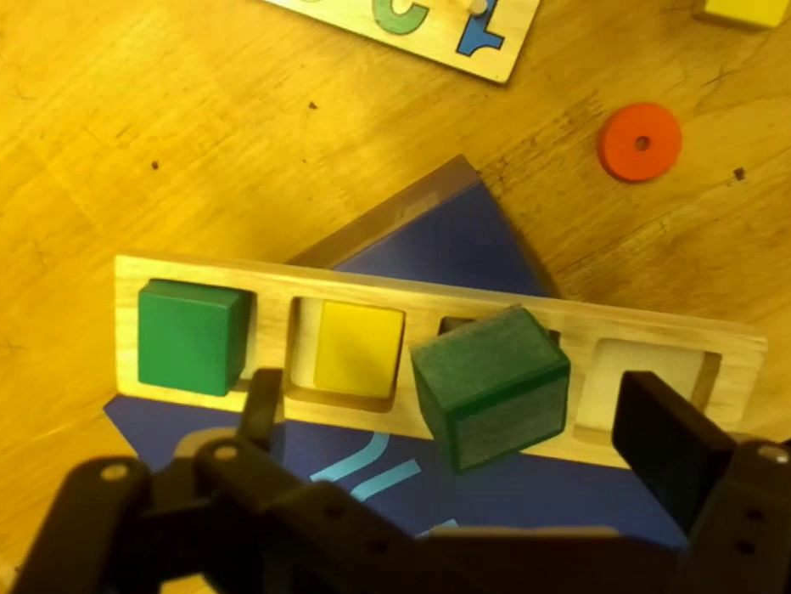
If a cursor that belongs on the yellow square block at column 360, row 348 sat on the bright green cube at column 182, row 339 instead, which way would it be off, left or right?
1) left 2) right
1
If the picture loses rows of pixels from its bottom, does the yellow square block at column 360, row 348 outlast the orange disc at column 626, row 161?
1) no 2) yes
1
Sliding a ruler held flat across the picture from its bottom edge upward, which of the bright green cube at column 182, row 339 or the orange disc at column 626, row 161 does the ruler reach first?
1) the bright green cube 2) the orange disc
1
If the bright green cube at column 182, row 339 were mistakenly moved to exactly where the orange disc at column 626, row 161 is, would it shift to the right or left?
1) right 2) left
1
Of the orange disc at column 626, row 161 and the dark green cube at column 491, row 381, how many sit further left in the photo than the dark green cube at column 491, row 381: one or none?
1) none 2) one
1
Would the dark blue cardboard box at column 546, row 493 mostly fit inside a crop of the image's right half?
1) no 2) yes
2
